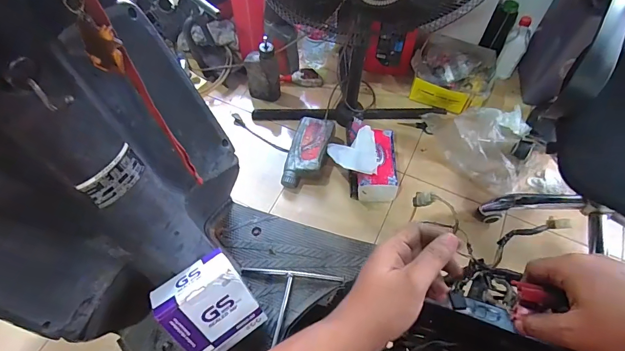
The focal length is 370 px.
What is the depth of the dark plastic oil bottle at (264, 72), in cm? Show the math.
Endpoints: (264, 36), (276, 100)
Real span ≈ 20.8 cm
Apparent span = √((276 − 264)² + (100 − 36)²) = 65 px
Distance from the camera = focal length × real span ÷ apparent span = 370 × 20.8 ÷ 65 = 118.4 cm
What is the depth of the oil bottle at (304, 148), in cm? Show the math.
Endpoints: (316, 118), (294, 188)
Real span ≈ 21.6 cm
Apparent span = √((316 − 294)² + (188 − 118)²) = 73 px
Distance from the camera = focal length × real span ÷ apparent span = 370 × 21.6 ÷ 73 = 109.5 cm
